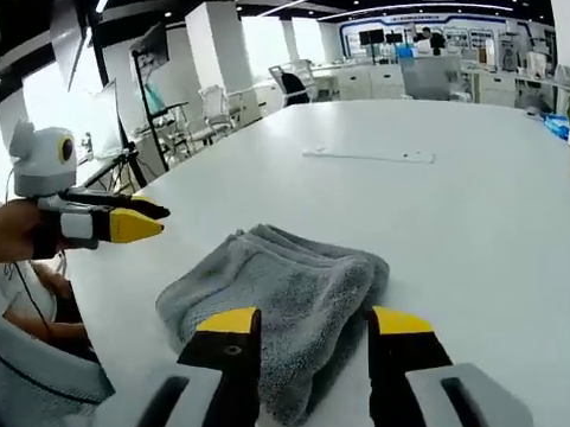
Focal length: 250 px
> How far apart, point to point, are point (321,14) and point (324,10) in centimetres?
about 26 cm
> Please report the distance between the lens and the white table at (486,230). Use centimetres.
about 24 cm
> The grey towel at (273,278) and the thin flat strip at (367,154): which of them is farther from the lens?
the thin flat strip
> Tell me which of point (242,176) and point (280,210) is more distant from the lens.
point (242,176)
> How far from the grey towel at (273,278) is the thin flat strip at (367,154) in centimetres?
about 36 cm
